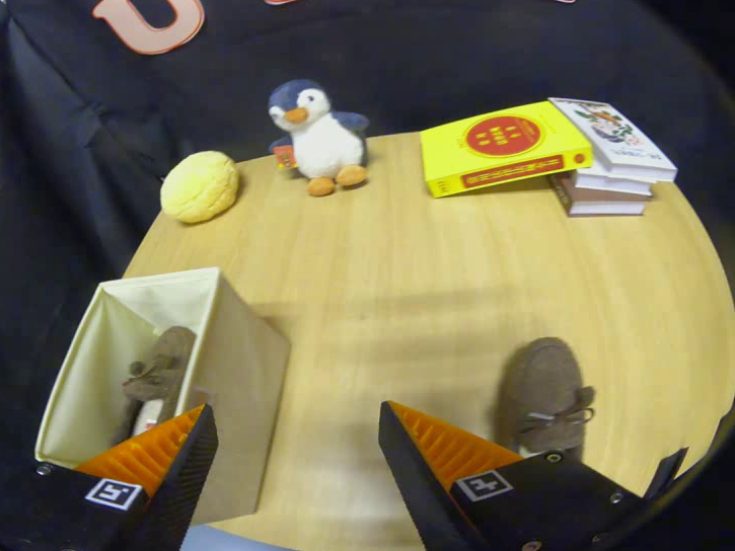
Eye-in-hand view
Q: Give the pixel coordinates of a plush penguin.
A: x=319, y=140
Q: Which is more close to camera, the yellow bun toy or the spot at x=493, y=378? Reply in plain English.
A: The closer one is the spot at x=493, y=378.
Q: Can you see the storage box? Reply YES or NO.
A: YES
Q: Say the depth of the spot at x=518, y=166. In inches, please. Roughly is fine. Reply in plain English.
A: It's about 17 in away.
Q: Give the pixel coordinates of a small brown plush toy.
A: I'd need a view that shows the small brown plush toy, and this one doesn't.
